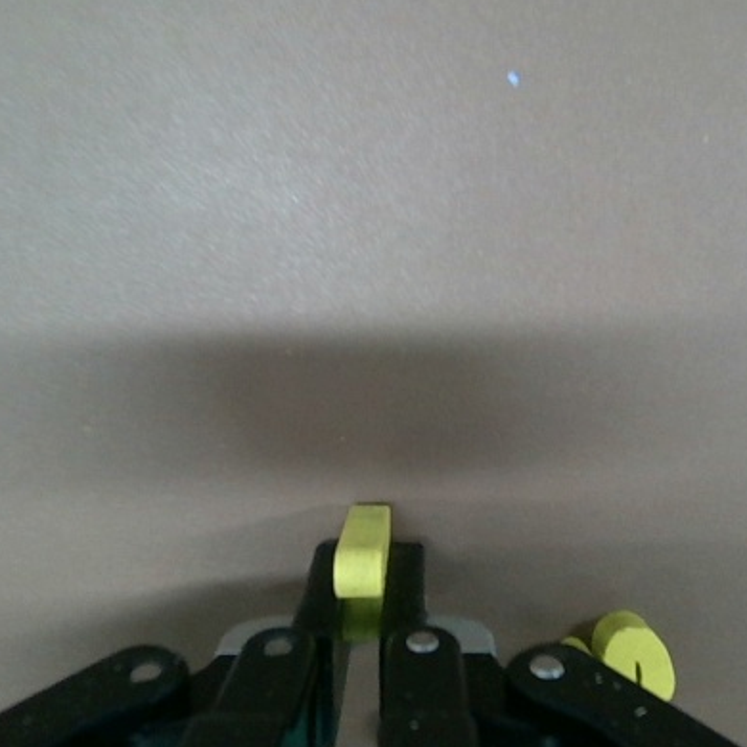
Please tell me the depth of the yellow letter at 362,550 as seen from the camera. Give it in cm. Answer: 13.9 cm
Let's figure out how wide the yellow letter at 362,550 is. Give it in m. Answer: 0.010 m
